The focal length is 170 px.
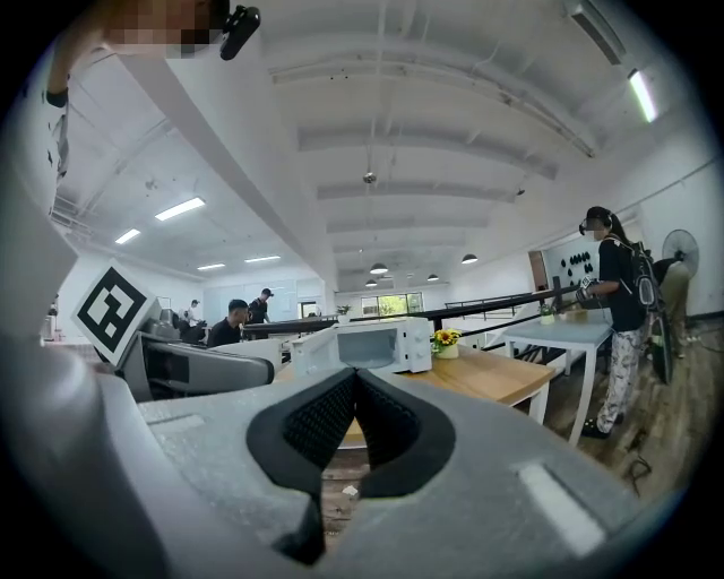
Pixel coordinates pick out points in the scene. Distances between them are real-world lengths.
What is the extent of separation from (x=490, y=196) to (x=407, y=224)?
2.48 meters

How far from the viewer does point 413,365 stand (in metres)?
0.72

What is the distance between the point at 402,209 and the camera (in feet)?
14.61

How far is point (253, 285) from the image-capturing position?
5317 mm

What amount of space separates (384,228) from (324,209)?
72.31 inches

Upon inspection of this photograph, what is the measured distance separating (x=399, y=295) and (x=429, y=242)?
7.474 feet

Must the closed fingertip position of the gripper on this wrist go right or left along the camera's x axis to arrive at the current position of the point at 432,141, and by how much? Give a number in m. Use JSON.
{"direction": "right", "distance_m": 1.199}

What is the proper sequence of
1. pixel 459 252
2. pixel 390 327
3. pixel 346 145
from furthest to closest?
pixel 459 252 → pixel 346 145 → pixel 390 327

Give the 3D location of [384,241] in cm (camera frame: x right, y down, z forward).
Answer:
(88.0, -162.3, 589.3)

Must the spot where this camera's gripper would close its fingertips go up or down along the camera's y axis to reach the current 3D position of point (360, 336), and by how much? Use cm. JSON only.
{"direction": "down", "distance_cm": 23.7}

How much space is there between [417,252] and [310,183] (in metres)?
4.75

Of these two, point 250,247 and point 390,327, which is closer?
point 390,327

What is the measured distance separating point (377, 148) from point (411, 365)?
324.2cm

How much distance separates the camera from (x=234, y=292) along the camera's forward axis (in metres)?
5.13

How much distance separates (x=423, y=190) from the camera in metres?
3.59

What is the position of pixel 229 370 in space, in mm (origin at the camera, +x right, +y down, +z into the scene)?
(-95, 61, 101)

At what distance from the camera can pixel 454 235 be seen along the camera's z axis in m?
5.66

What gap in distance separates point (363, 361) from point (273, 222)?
1.86 meters

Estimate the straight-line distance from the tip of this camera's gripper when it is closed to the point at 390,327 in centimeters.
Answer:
70.2

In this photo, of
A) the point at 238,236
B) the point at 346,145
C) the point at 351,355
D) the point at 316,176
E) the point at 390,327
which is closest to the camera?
the point at 390,327

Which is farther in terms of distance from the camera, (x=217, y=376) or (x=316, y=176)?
(x=316, y=176)

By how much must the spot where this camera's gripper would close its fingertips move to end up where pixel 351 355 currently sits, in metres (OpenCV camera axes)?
(-0.039, 0.349, 0.865)

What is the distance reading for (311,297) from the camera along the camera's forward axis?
18.314 feet

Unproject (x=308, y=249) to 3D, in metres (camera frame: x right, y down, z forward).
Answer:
(-0.939, -0.707, 3.069)

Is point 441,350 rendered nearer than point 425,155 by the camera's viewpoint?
Yes

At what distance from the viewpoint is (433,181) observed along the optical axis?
131.68 inches

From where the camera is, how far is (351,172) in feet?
10.02
